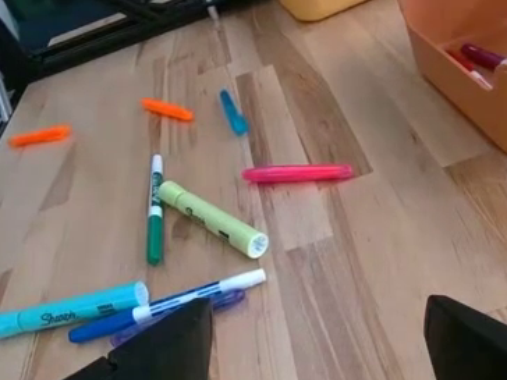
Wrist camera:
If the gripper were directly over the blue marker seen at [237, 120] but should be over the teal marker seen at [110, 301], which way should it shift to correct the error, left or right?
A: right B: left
B
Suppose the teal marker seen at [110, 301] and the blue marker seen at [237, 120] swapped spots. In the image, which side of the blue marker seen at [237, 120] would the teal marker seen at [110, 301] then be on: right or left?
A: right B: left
A
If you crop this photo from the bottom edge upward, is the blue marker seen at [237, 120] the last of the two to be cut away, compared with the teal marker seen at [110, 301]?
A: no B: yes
B
